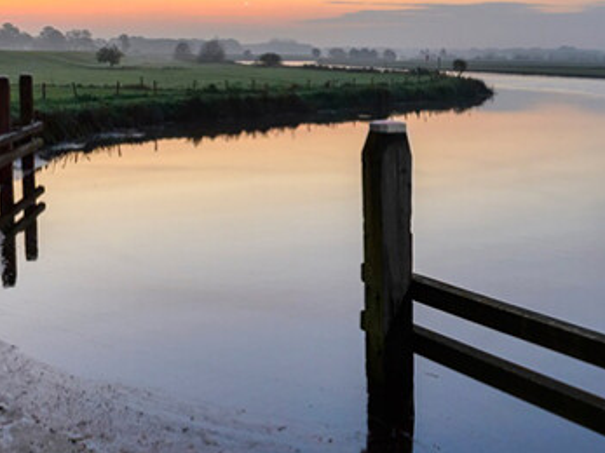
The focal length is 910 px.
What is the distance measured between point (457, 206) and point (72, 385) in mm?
13153

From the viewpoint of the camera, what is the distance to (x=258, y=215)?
65.4ft

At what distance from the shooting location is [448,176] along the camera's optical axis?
85.1ft

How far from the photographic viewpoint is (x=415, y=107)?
6136 centimetres

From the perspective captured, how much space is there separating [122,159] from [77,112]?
8921mm

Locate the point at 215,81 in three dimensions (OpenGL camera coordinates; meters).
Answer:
(-6.75, 11.52, -73.00)

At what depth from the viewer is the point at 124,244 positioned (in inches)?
661

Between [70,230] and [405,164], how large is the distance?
12075 millimetres

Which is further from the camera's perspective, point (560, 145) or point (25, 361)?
point (560, 145)

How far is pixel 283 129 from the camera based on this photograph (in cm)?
4208

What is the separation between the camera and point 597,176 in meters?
25.9

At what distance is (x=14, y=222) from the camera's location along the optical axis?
60.5ft

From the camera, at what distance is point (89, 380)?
31.4 feet

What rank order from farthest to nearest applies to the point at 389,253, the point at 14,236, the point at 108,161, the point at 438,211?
the point at 108,161
the point at 438,211
the point at 14,236
the point at 389,253

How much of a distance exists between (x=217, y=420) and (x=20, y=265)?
24.3ft

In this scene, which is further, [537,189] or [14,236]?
[537,189]

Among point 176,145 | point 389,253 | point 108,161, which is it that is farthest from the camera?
point 176,145

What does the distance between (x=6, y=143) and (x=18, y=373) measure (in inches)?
559

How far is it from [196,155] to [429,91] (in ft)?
129

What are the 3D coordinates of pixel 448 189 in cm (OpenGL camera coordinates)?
(383, 98, -2362)

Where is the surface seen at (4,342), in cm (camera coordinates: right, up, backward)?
(-323, -125, -1074)

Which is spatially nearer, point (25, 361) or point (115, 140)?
point (25, 361)

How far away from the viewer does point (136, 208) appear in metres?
20.5
